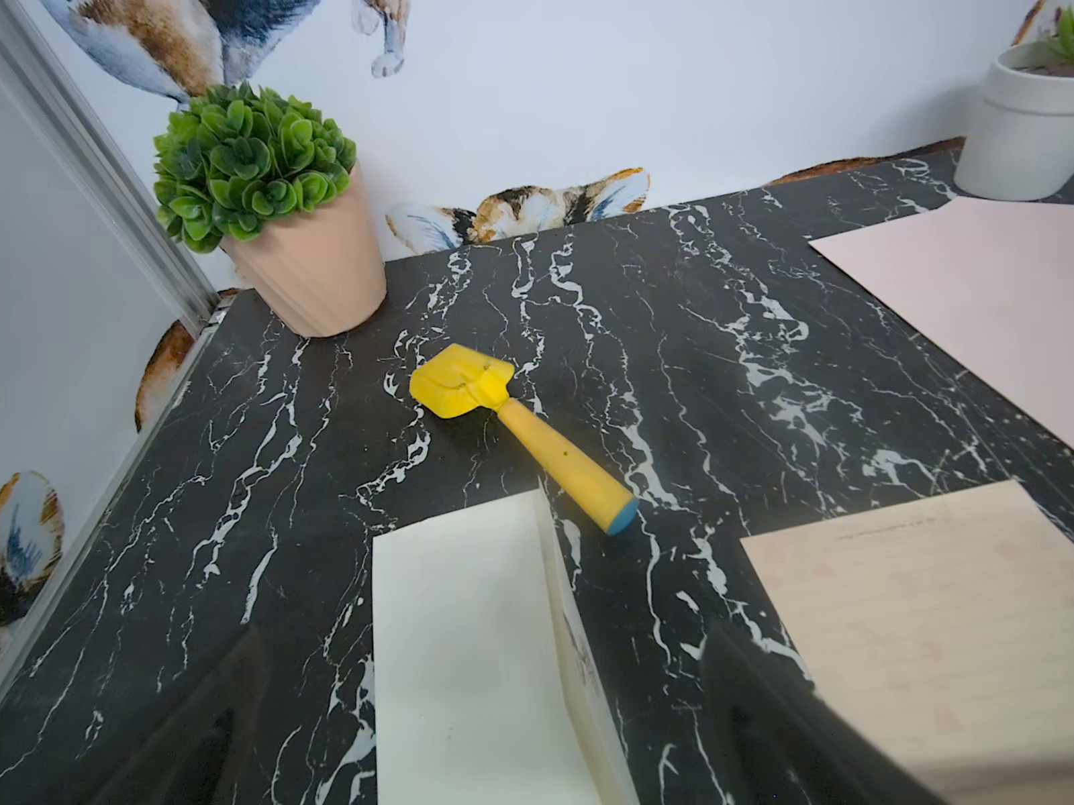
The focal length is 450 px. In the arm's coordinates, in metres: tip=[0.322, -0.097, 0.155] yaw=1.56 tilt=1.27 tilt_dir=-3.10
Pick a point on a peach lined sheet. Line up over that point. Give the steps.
Peach lined sheet: at (942, 626)
Going straight down, the gripper lands at: (540, 768)
Offset right in the picture: about 0.184 m
Offset up in the picture: about 0.042 m
Picture right, in the arm's axes = (cos(yaw), sin(yaw)) = (cos(1.56), sin(1.56)) = (0.011, 1.000)
Picture up, in the arm's axes = (-sin(yaw), cos(yaw)) = (-1.000, 0.011)
Move = offset right * picture right + offset up * picture up = 0.184 * (0.011, 1.000) + 0.042 * (-1.000, 0.011) = (-0.040, 0.184) m
New position = tip + move = (0.322, -0.097) + (-0.040, 0.184) = (0.282, 0.087) m
Distance to move = sqrt((-0.040)^2 + 0.184^2) = 0.188 m
Lined up before moving (within 0.02 m)? 0.188 >= 0.02, so no
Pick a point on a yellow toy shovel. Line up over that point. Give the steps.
Yellow toy shovel: at (544, 447)
Going straight down, the gripper lands at: (540, 768)
Offset right in the picture: about 0.017 m
Offset up in the picture: about 0.141 m
Picture right, in the arm's axes = (cos(yaw), sin(yaw)) = (cos(1.56), sin(1.56)) = (0.011, 1.000)
Picture up, in the arm's axes = (-sin(yaw), cos(yaw)) = (-1.000, 0.011)
Move = offset right * picture right + offset up * picture up = 0.017 * (0.011, 1.000) + 0.141 * (-1.000, 0.011) = (-0.141, 0.019) m
New position = tip + move = (0.322, -0.097) + (-0.141, 0.019) = (0.181, -0.078) m
Distance to move = sqrt((-0.141)^2 + 0.019^2) = 0.142 m
Lined up before moving (within 0.02 m)? 0.142 >= 0.02, so no
